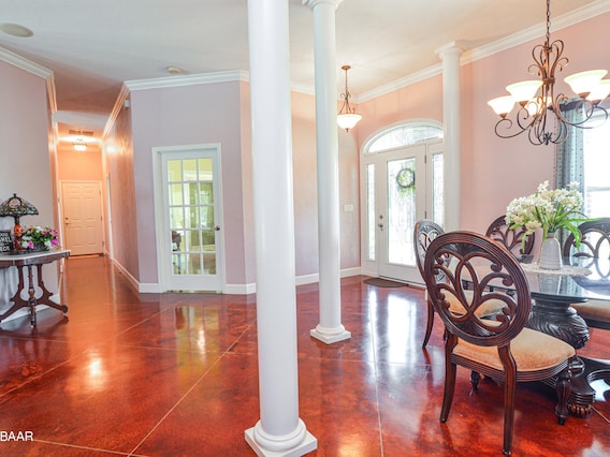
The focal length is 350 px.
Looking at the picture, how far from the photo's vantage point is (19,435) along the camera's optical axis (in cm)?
186

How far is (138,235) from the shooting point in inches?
198

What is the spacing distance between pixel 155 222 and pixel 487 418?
4498mm

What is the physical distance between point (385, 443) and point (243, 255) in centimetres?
337

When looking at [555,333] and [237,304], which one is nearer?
[555,333]

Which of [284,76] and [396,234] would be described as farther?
[396,234]

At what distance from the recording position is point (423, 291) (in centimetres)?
479

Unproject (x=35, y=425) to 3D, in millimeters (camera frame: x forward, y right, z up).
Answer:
(1936, -1543, -1130)

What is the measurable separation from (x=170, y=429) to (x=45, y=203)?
3.90 meters

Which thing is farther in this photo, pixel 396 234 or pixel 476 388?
pixel 396 234

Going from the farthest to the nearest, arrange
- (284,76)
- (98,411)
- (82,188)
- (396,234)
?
(82,188) > (396,234) > (98,411) > (284,76)

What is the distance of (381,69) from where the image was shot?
473 centimetres

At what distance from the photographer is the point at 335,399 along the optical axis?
2204mm

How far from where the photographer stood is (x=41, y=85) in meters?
4.33

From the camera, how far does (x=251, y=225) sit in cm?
492

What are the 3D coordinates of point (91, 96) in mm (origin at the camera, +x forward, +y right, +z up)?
(5376, -3374, 2098)

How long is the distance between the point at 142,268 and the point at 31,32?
10.1 ft

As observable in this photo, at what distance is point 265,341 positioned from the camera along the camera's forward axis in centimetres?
166

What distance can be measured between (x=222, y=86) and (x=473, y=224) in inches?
148

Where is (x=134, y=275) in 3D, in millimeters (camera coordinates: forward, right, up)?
(5452, -2720, -745)

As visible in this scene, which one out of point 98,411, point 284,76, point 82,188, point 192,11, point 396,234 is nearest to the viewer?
point 284,76

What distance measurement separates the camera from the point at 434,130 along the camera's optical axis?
4.87 meters

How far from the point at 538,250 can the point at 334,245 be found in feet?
7.90
